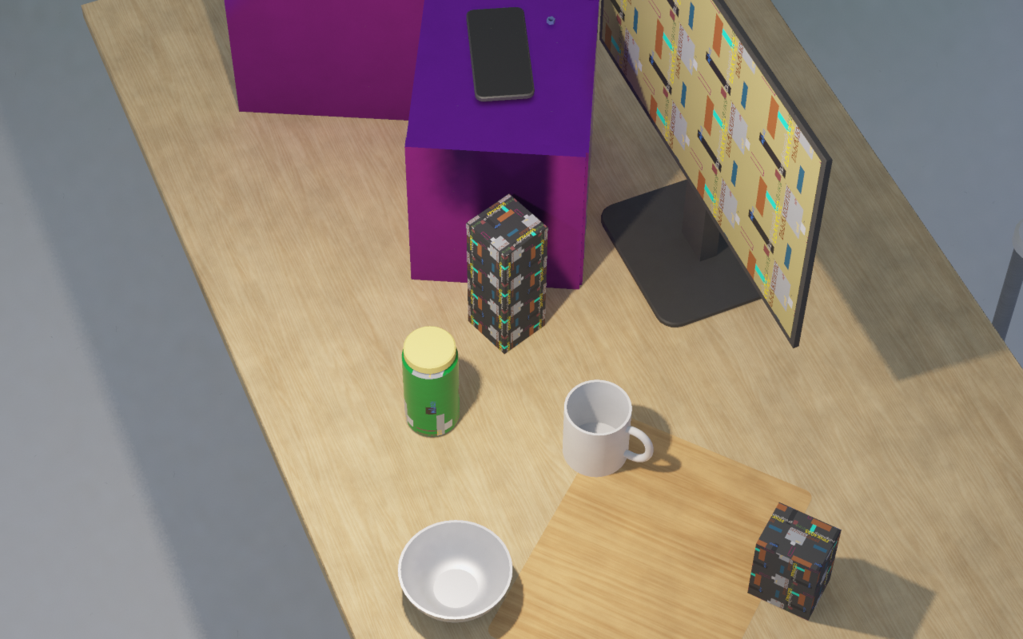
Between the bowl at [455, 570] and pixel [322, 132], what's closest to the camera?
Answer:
bowl at [455, 570]
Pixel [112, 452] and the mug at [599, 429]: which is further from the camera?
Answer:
pixel [112, 452]
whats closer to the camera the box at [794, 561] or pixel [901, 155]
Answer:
box at [794, 561]
